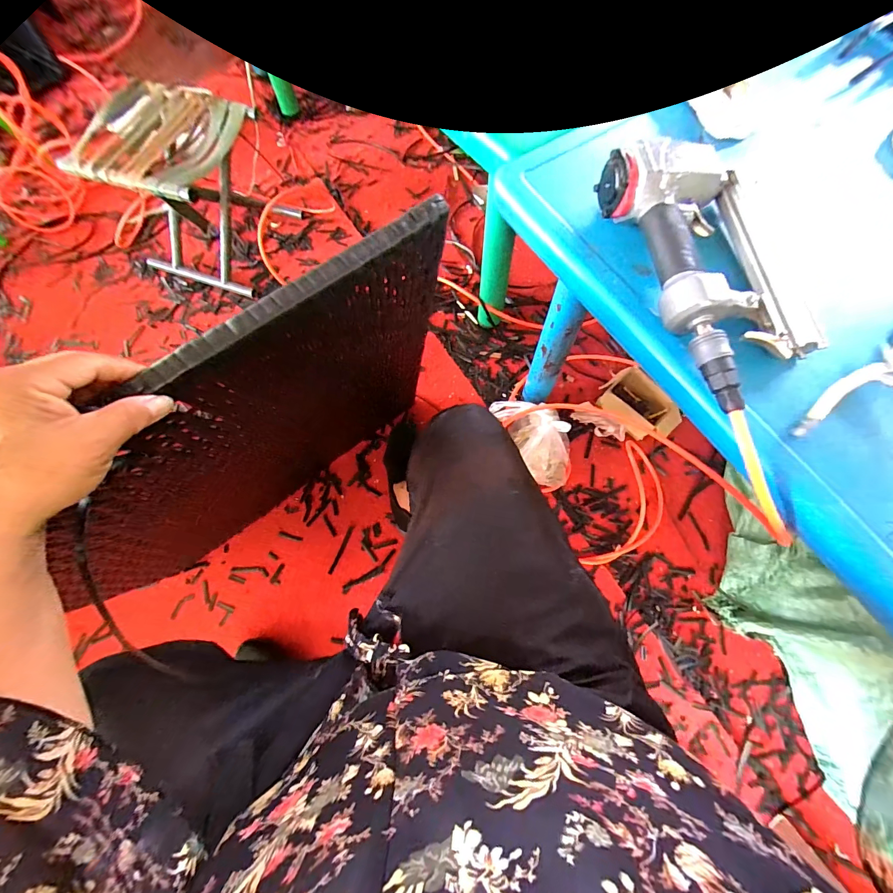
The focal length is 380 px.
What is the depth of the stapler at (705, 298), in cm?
36.8
